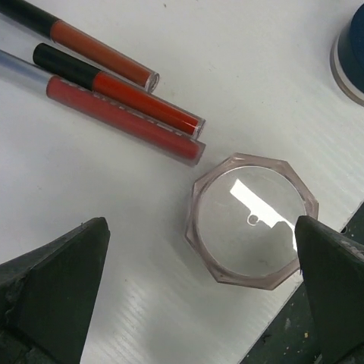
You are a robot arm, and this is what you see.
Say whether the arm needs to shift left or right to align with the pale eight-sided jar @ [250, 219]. right
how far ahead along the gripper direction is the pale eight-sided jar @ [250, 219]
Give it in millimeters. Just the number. 9
